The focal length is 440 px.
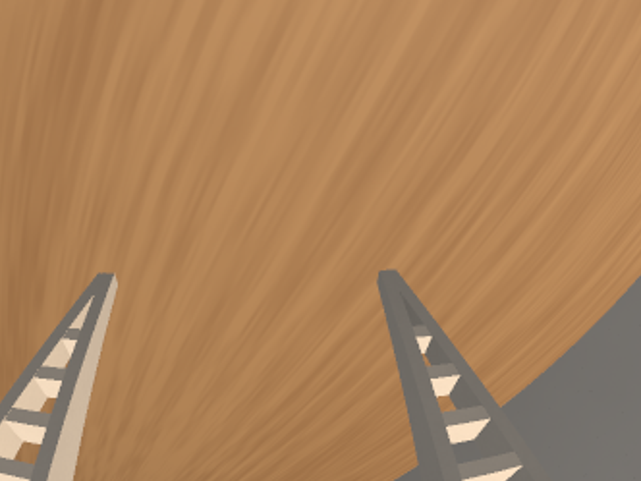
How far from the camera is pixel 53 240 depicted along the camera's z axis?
0.150 m

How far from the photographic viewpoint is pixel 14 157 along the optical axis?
12.6 centimetres

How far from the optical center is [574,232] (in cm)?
18.3

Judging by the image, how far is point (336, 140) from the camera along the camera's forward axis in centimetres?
13.9

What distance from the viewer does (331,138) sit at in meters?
0.139

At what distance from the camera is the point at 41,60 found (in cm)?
10.7

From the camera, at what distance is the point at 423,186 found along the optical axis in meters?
0.155

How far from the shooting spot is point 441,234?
171mm

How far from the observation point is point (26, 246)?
15.0 centimetres
